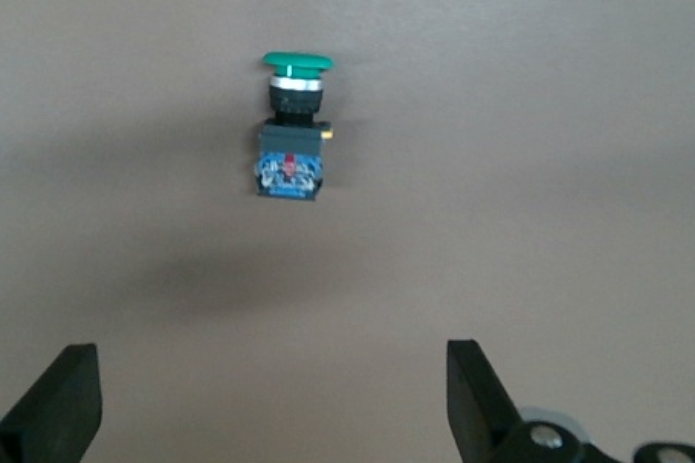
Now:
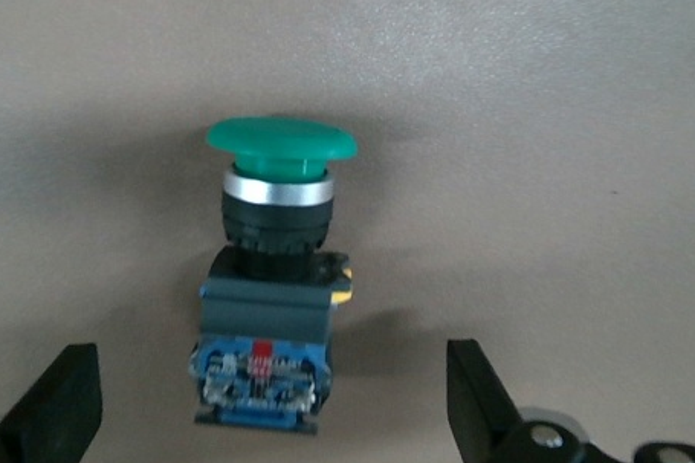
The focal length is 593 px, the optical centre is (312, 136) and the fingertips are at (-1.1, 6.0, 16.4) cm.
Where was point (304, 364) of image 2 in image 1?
[309, 166]
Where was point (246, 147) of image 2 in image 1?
[282, 62]
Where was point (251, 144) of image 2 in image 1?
[284, 61]
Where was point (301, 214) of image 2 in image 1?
[308, 94]
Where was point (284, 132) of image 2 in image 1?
[300, 56]
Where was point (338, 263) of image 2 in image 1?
[325, 125]
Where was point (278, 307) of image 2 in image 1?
[297, 139]
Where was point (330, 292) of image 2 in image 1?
[321, 132]
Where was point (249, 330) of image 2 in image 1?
[283, 149]
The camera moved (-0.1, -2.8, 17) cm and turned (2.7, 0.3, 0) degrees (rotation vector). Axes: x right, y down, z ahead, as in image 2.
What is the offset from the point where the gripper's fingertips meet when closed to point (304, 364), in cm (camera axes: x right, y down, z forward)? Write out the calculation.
Match in image 1: (309, 166)
Lens distortion: small
With the camera's turn undone = (309, 166) rotated by (-2.7, -0.3, 0) degrees = (306, 194)
Shift in y = 194 - 364 = -170 px
Pixels from centre = 194 - 136 = 58 px
Depth = (focal length * move down - pixels from centre * move ahead) / shift = (593 * (-2.8) - 58 * 17) / (-170) = (-1660.4 - 986) / (-170) = -2646.4 / (-170) = 15.6 cm
Right of the camera = (x - centre x) * depth / focal length = (304 - 312) * 15.6 / 593 = -0.2 cm
Down from the camera = (y - centre y) * depth / focal length = (364 - 136) * 15.6 / 593 = 6.0 cm
From the fingertips = (right, down, depth) - fingertips = (-0.2, 6.0, 15.6) - (-1.1, 6.0, 16.4) = (0.9, 0.0, -0.8) cm
If I closed now, would that point be between the fingertips? yes
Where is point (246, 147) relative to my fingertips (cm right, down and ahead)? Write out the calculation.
Match in image 1: (282, 62)
Lens distortion: small
With the camera's turn undone = (282, 62) rotated by (-2.7, -0.3, 0) degrees = (279, 90)
Shift in y = 90 - 147 = -57 px
Pixels from centre = 90 - 136 = -46 px
Depth = (focal length * move down - pixels from centre * move ahead) / shift = (593 * (-2.8) - (-46) * 17) / (-57) = (-1660.4 - (-782)) / (-57) = -878.4 / (-57) = 15.4 cm
Right of the camera = (x - centre x) * depth / focal length = (246 - 312) * 15.4 / 593 = -1.7 cm
Down from the camera = (y - centre y) * depth / focal length = (147 - 136) * 15.4 / 593 = 0.3 cm
From the fingertips = (right, down, depth) - fingertips = (-1.7, 0.3, 15.4) - (-1.1, 6.0, 16.4) = (-0.6, -5.7, -1.0) cm
If I closed now, would that point be between the fingertips? no
